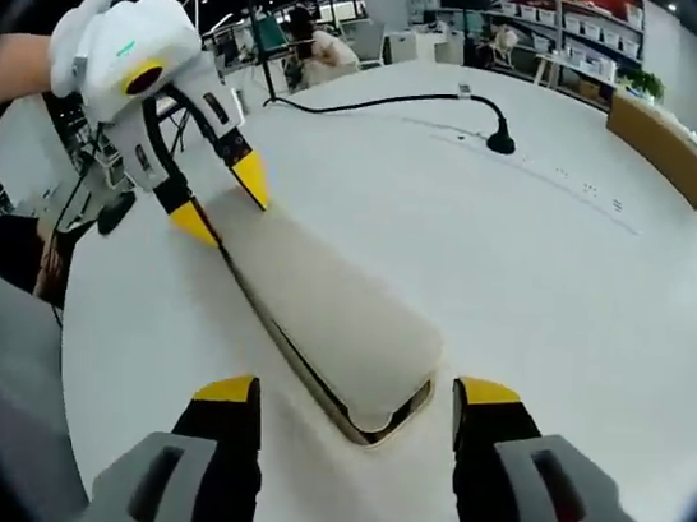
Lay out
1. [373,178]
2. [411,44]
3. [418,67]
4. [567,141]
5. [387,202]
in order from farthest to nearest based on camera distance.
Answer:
[411,44]
[418,67]
[567,141]
[373,178]
[387,202]

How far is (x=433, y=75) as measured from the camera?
566mm

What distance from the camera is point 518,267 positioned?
170 millimetres

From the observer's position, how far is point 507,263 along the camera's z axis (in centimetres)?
17.3

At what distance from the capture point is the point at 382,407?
9.5 centimetres

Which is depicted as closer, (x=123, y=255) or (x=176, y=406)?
(x=176, y=406)

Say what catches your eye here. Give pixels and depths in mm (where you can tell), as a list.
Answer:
- black cable [375,104]
- case [324,313]: 128 mm

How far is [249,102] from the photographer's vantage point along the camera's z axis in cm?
162.8

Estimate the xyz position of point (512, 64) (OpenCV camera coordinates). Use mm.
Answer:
(2924, -3523, 3190)

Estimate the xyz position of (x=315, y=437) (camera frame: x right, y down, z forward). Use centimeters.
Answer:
(-1.8, 9.5, 12.2)

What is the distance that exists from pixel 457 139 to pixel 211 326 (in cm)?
33.7

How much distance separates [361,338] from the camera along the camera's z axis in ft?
0.378

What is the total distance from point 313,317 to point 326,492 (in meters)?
0.095

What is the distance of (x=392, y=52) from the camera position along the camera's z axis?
268.7cm

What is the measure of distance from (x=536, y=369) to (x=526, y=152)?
0.900ft

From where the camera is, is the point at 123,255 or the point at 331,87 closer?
the point at 123,255

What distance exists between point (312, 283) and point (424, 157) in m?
0.213

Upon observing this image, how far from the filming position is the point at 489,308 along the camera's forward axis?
154mm
